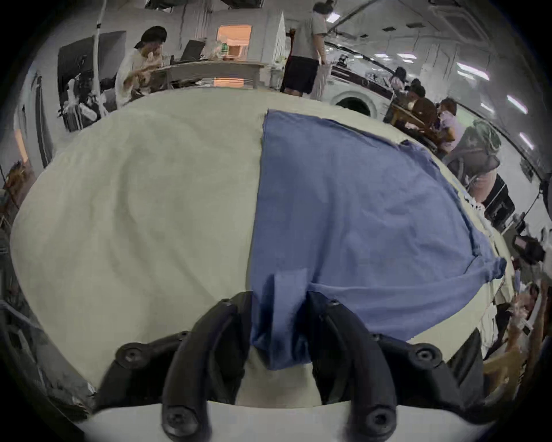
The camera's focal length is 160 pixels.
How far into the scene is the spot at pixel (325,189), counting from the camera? ~0.183 m.
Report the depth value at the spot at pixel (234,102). ~0.395 m.
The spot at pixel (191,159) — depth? ~0.179 m.
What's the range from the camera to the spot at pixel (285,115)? ~0.305 m.
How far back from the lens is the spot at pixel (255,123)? ~0.279 m.
